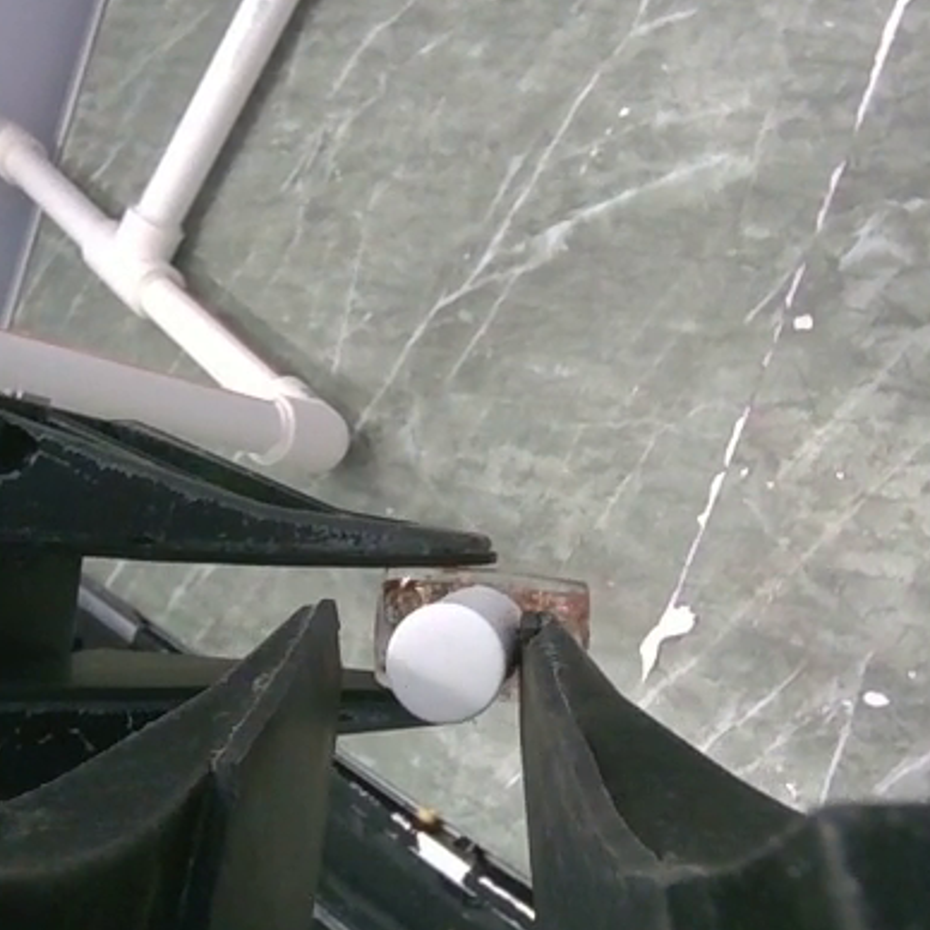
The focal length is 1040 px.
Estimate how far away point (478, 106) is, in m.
0.49
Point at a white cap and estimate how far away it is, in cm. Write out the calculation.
Location: (454, 638)
Endpoints: (435, 723), (462, 589)
Span in pixels = sqrt((462 - 435)**2 + (723 - 589)**2) = 137 px
Real span ~ 1.8 cm
Distance = focal length * real span / span in pixels = 1040 * 1.8 / 137 = 13.7 cm
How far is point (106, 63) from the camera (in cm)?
66.7
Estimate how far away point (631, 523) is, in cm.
43.1
